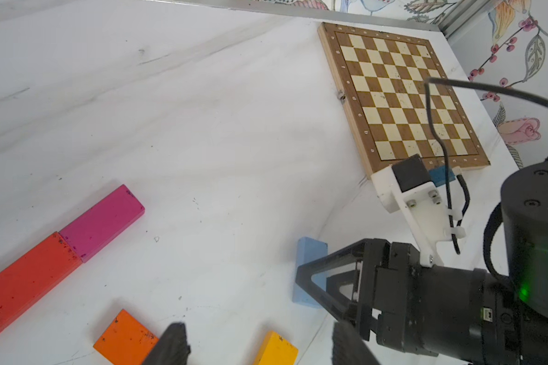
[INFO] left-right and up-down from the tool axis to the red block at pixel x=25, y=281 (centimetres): left 17, down 8
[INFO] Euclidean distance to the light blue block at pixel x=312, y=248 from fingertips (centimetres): 23
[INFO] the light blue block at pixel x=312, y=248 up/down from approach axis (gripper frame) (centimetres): down 13
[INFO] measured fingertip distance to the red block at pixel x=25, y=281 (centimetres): 21
